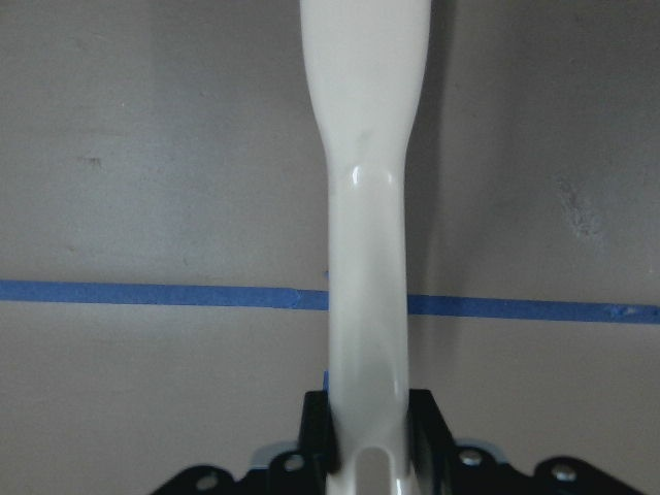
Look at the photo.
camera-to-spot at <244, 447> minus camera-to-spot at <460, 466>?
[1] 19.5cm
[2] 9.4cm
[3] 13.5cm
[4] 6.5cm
3

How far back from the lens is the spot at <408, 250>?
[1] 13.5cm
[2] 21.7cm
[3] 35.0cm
2

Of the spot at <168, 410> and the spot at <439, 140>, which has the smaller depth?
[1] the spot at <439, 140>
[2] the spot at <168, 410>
1

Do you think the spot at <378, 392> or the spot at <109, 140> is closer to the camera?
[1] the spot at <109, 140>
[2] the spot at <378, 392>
2

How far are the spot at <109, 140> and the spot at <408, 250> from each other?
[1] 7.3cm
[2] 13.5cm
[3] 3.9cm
2

